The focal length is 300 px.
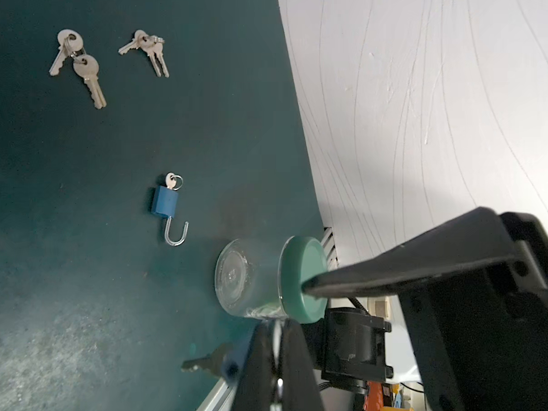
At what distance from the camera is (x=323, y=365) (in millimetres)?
409

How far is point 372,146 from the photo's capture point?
0.64m

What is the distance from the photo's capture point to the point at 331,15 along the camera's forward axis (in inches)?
23.45

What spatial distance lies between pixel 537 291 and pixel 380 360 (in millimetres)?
319

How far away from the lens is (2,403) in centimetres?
19.1

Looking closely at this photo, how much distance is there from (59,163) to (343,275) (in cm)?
21.6

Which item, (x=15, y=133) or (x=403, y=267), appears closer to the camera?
(x=403, y=267)

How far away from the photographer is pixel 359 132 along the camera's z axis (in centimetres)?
64.1

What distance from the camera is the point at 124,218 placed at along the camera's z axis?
264 mm

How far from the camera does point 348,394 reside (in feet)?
2.39

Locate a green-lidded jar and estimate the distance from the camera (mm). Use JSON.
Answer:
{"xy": [264, 280], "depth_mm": 328}

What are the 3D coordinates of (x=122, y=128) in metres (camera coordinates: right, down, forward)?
(-0.135, -0.065, 0.265)

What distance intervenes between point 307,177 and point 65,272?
46.5 cm

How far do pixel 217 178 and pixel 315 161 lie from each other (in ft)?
1.22

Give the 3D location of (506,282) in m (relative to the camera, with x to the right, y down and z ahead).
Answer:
(0.097, 0.029, 0.133)

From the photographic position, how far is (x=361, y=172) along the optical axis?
0.67m

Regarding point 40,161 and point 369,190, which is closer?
point 40,161
